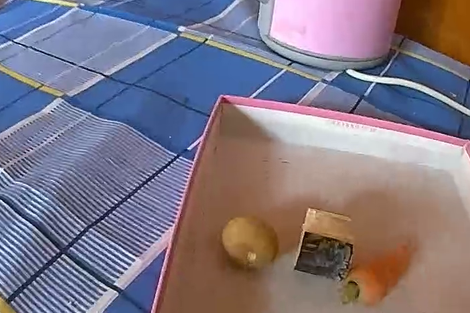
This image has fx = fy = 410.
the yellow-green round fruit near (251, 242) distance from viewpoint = 20.5 cm
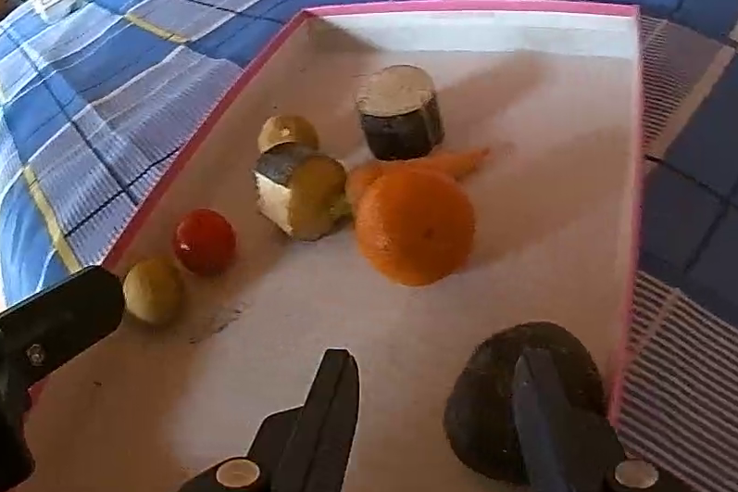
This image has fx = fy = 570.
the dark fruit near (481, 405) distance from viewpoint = 14.3 cm
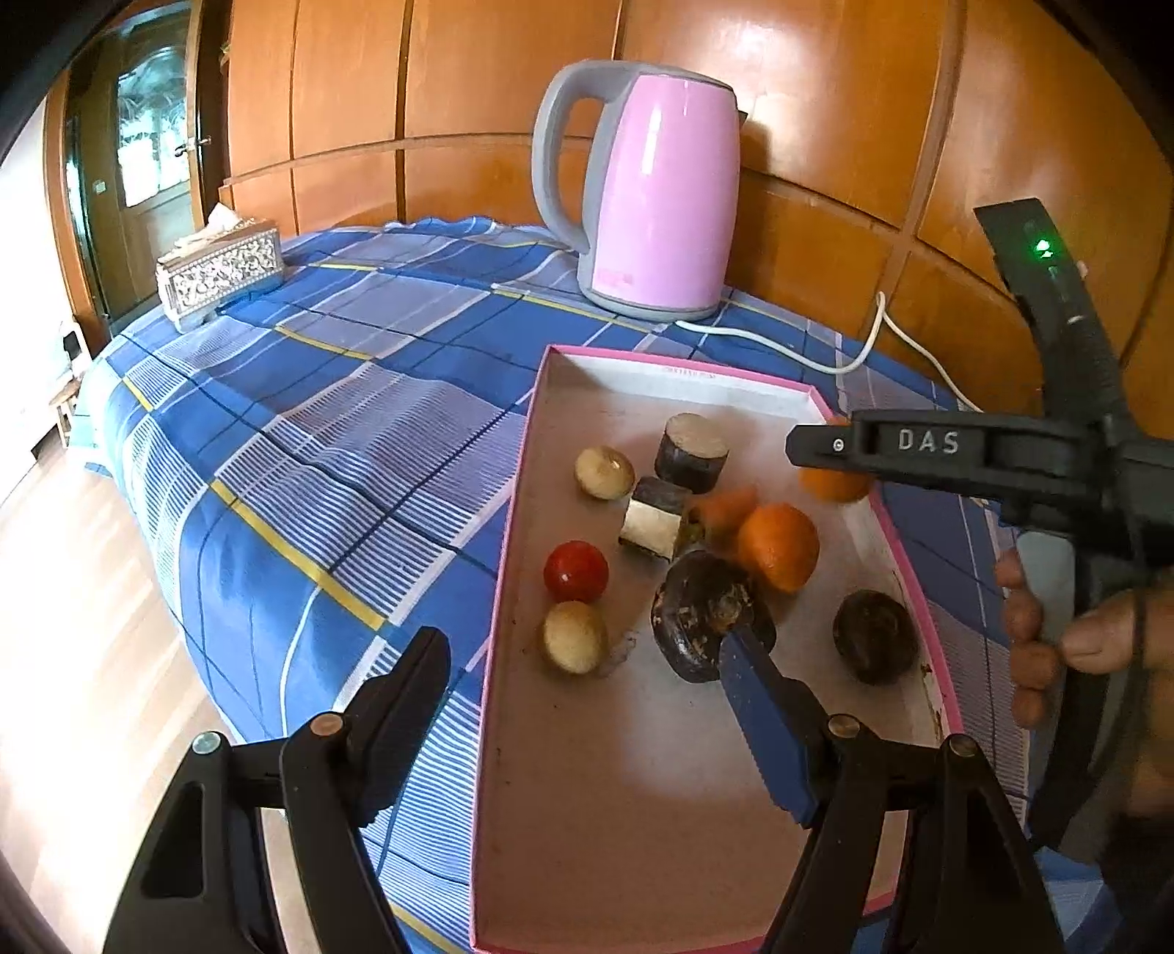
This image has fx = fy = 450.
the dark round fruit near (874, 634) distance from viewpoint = 15.6 cm
